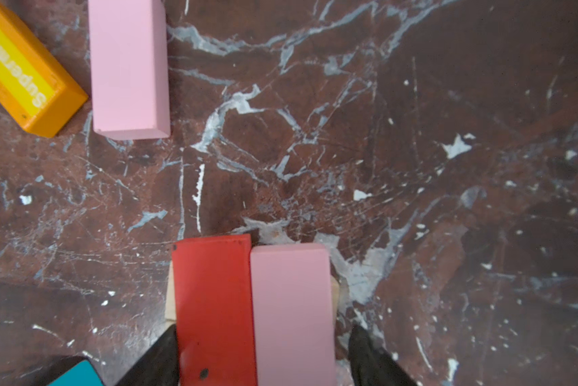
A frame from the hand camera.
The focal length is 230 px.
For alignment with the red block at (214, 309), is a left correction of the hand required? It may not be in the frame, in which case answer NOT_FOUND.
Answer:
yes
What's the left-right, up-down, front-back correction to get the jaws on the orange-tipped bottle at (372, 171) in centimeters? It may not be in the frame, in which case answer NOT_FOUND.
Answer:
NOT_FOUND
